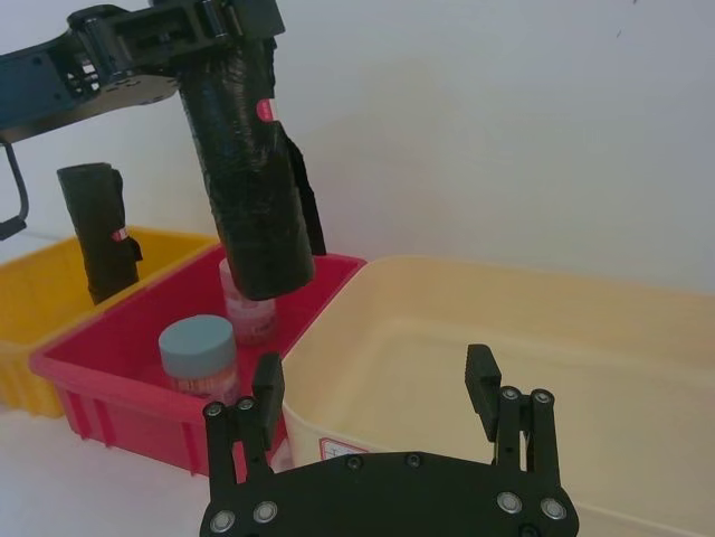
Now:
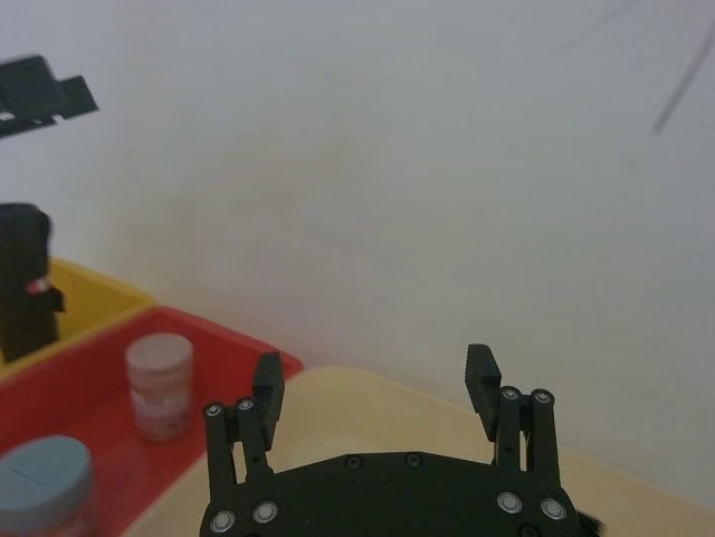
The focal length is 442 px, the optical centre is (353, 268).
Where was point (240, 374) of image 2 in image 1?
[309, 282]
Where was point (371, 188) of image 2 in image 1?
[399, 103]
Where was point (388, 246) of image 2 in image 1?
[419, 151]
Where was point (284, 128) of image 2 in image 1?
[315, 64]
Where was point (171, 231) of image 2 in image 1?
hidden
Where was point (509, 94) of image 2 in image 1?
out of view
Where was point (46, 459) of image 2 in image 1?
[200, 326]
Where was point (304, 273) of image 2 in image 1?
[345, 193]
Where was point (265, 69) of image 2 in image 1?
[292, 14]
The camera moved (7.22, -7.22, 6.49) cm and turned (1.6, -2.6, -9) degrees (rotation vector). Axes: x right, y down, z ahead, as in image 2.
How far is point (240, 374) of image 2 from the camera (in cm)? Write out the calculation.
Same point in image 1: (309, 282)
Lens distortion: small
Without the rotation = (309, 282) rotated by (-1.6, 2.6, 9) degrees = (326, 289)
Shift in x = 326 - 240 = 86 px
Pixels from centre = 326 - 353 = -27 px
Depth = (focal length * move right - pixels from centre * move ahead) / shift = (442 * 7.22 - (-27) * 6.49) / 86 = (3191.24 - (-175.23)) / 86 = 3366.47 / 86 = 39.1 cm
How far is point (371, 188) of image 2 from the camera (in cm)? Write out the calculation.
Same point in image 1: (399, 103)
Lens distortion: small
Without the rotation = (399, 103) rotated by (-1.6, 2.6, 9) degrees = (443, 126)
Shift in x = 443 - 371 = 72 px
Pixels from centre = 443 - 353 = 90 px
Depth = (focal length * move right - pixels from centre * move ahead) / shift = (442 * 7.22 - 90 * 6.49) / 72 = (3191.24 - 584.1) / 72 = 2607.14 / 72 = 36.2 cm
